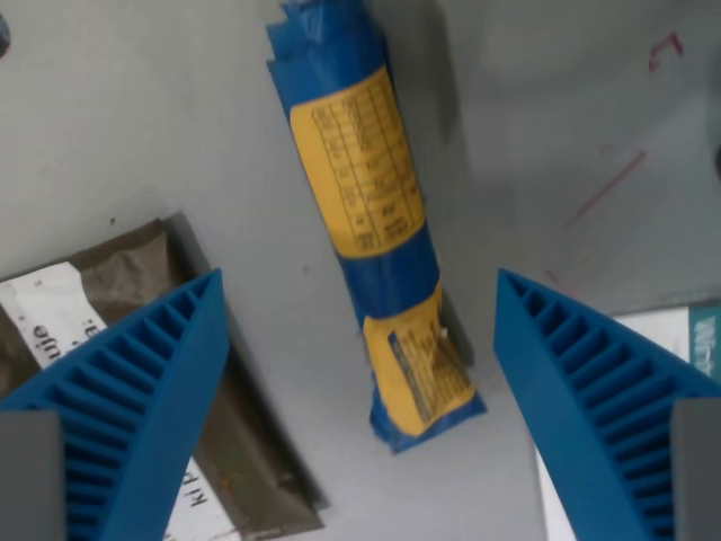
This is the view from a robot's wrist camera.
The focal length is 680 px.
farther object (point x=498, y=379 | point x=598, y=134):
Point x=498, y=379.
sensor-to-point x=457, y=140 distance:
229 millimeters.
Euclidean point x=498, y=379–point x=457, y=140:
95 millimeters.
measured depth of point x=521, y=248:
243 millimeters.
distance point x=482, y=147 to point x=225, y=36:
91 millimeters.
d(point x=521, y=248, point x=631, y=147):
49 millimeters.
